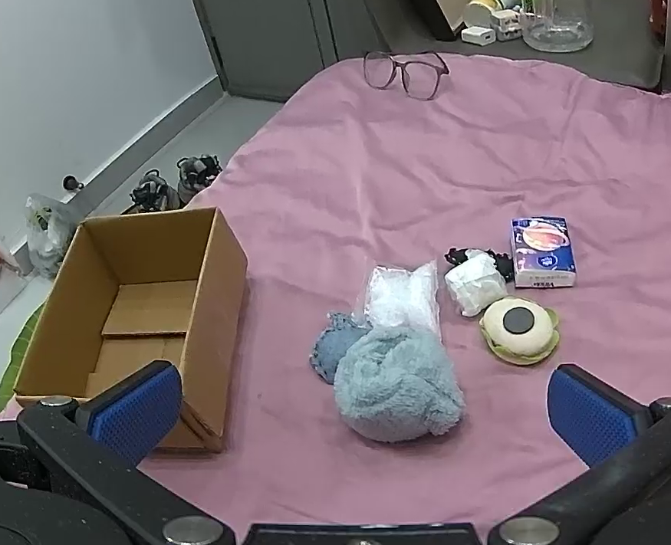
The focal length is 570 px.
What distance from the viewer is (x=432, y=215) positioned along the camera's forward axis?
0.575 m

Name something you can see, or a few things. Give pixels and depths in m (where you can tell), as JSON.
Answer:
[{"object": "blue packet", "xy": [544, 253], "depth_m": 0.474}, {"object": "empty cardboard box", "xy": [147, 314], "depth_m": 0.559}, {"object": "clear white bag", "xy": [400, 295]}]

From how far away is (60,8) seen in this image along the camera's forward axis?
50.90 inches

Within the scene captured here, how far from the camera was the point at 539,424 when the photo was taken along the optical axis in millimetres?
388

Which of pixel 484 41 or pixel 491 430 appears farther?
pixel 484 41

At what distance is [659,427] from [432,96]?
0.685 m

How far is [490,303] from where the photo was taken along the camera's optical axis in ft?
1.526

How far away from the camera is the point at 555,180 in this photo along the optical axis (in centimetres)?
56.8

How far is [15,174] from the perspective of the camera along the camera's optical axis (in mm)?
1349

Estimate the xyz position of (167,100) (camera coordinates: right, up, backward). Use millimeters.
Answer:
(-537, 538, -1709)

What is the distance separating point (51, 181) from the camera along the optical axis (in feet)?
4.749

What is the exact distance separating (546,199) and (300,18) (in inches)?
46.99

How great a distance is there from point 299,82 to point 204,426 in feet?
4.754

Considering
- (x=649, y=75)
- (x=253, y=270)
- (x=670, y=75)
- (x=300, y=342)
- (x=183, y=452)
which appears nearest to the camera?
(x=183, y=452)

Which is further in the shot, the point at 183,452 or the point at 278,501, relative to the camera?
the point at 183,452

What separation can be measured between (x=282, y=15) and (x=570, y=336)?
1.401m

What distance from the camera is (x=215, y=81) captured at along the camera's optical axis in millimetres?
1836

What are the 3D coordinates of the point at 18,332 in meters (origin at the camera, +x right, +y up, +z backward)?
(-0.797, -0.162, -1.285)
